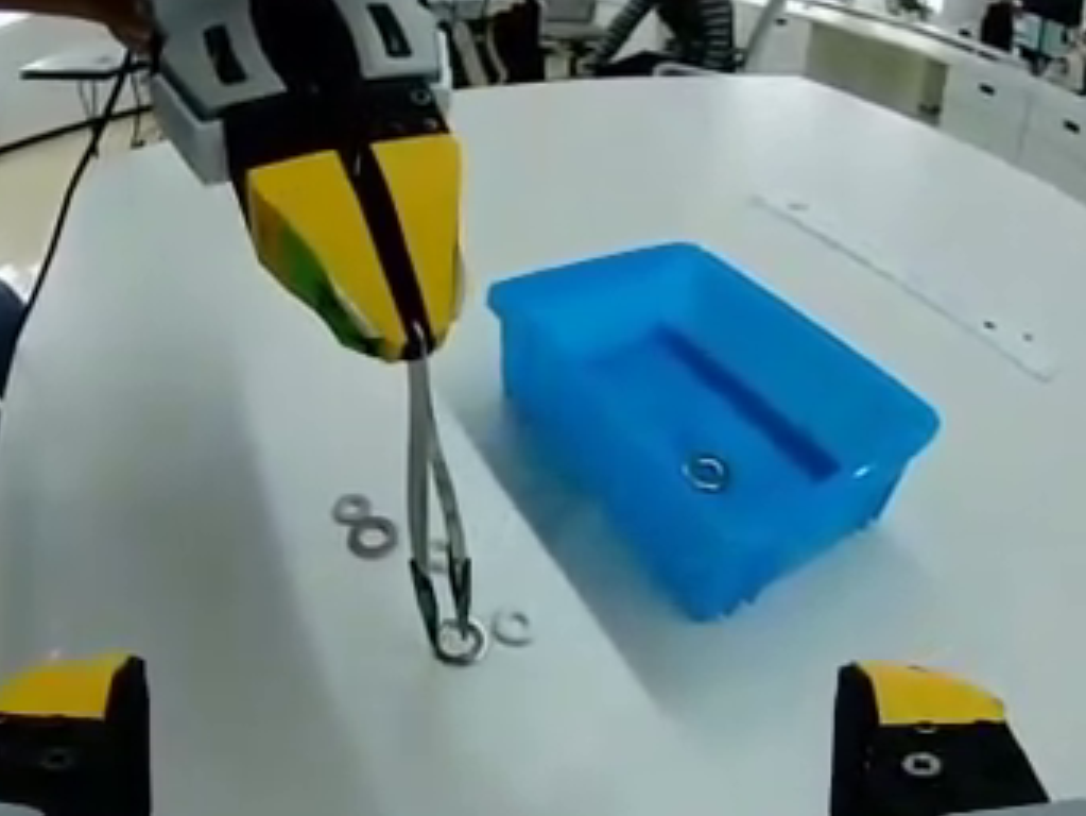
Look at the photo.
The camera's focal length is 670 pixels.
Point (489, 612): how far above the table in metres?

0.000 m

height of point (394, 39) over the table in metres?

0.173 m

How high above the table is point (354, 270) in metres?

0.137 m

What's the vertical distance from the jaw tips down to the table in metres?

0.074 m

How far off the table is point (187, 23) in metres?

0.185 m

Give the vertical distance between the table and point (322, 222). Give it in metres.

0.144 m

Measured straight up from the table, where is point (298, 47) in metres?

0.174 m

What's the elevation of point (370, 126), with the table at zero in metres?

0.157 m

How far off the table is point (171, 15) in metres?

0.188 m

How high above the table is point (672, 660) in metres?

0.000 m

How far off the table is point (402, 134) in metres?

0.154 m

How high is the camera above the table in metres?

0.197 m

